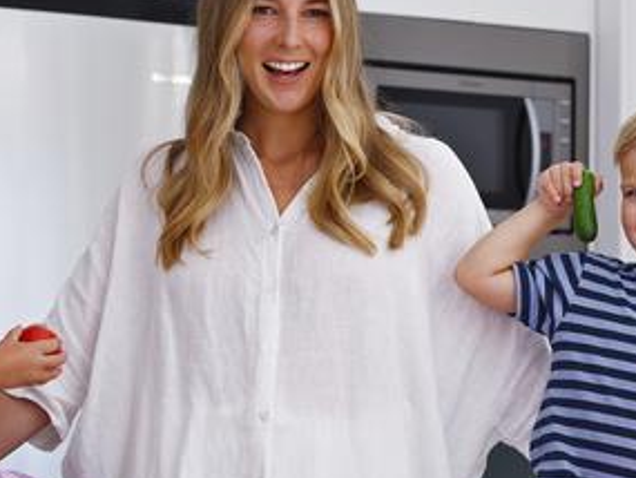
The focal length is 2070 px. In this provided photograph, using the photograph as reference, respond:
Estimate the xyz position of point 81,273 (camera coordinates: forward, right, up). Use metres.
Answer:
(2.44, -0.28, -0.04)

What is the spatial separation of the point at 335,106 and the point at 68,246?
132 cm

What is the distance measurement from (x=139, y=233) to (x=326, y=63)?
1.05 feet

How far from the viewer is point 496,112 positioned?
4.20m

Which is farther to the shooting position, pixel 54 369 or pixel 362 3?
pixel 362 3

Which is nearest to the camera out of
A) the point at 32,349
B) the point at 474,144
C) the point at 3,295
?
the point at 32,349

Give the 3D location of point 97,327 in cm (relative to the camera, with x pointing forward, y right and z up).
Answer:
(242, -26, -10)

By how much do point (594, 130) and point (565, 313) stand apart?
2183 mm

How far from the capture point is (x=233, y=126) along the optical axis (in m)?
2.37

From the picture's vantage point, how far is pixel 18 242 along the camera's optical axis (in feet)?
11.3

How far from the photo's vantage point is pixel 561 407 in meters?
2.22

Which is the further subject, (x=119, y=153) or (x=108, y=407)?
(x=119, y=153)

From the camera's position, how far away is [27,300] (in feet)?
11.4

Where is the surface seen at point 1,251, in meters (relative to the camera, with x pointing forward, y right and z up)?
(3.44, -0.52, -0.02)

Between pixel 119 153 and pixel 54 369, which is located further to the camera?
pixel 119 153

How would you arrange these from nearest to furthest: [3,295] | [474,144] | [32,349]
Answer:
[32,349]
[3,295]
[474,144]

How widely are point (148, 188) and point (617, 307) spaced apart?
57cm

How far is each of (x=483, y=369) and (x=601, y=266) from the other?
194 millimetres

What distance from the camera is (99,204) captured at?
3.54 meters

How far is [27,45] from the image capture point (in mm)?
3465

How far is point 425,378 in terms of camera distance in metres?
2.34

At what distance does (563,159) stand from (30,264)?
128cm

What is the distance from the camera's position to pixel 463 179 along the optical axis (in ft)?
7.87
